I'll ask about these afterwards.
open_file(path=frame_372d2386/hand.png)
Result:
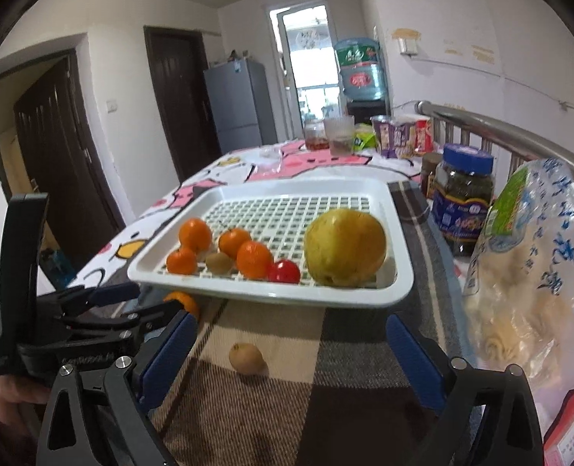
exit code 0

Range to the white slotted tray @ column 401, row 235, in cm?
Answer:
~22 cm
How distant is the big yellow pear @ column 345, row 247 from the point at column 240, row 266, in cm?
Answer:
~11 cm
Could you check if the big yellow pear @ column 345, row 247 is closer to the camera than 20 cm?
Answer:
yes
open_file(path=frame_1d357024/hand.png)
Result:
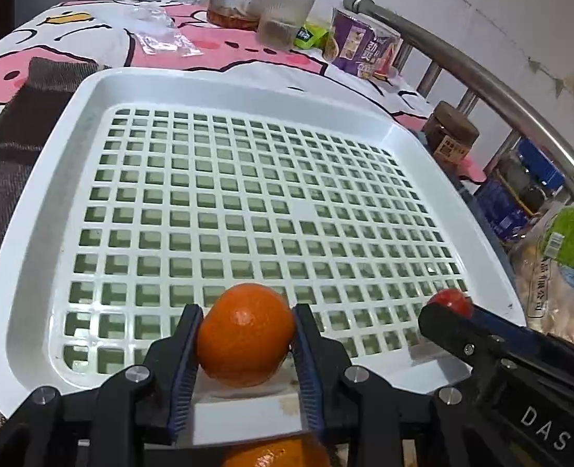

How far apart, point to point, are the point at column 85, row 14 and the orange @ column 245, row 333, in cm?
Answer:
~62 cm
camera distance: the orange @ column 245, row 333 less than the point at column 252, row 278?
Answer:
yes
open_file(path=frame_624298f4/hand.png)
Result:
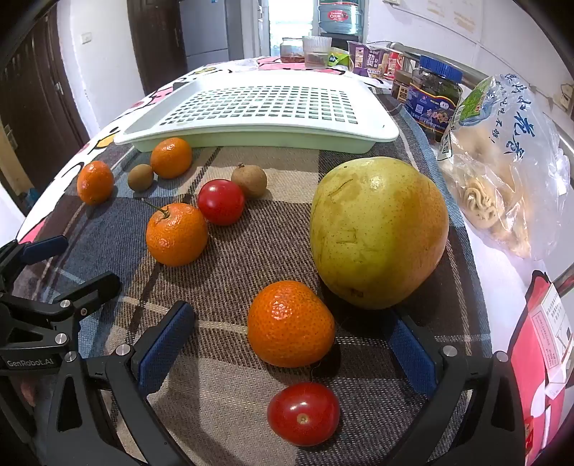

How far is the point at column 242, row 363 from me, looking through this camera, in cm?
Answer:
~9 cm
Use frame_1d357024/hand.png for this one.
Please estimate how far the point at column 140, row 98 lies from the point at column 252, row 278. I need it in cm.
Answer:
~18 cm
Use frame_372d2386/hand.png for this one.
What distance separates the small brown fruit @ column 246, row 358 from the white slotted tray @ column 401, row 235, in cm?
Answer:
~18 cm
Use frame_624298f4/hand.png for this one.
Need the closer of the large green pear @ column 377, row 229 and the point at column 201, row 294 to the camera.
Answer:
the large green pear @ column 377, row 229
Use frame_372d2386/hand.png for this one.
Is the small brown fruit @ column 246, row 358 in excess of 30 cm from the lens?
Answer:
no
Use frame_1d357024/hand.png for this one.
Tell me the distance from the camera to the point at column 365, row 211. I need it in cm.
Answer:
~23 cm
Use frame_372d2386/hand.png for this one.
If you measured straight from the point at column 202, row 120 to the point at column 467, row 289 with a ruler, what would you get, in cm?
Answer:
~259 cm
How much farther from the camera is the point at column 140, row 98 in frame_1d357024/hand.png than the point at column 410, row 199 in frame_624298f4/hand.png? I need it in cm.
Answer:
15 cm
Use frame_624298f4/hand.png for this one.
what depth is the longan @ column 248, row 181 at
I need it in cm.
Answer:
~14 cm
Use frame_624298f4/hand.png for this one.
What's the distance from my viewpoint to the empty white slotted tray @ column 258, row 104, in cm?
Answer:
~25 cm
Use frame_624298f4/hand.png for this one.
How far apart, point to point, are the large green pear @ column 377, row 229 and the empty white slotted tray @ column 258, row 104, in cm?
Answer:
~26 cm
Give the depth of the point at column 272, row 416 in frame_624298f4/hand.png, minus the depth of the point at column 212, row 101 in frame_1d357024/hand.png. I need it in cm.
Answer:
-18 cm
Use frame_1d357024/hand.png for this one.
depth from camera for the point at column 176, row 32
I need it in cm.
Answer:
~40 cm
